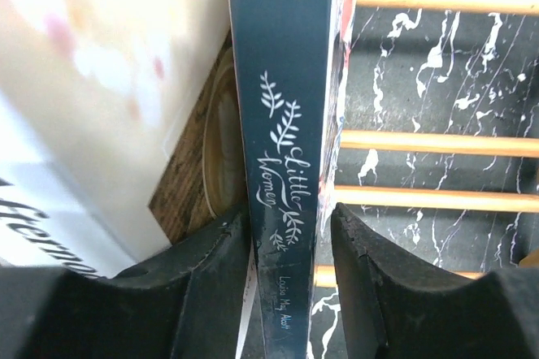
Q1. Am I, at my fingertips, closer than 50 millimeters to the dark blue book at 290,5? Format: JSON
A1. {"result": false}

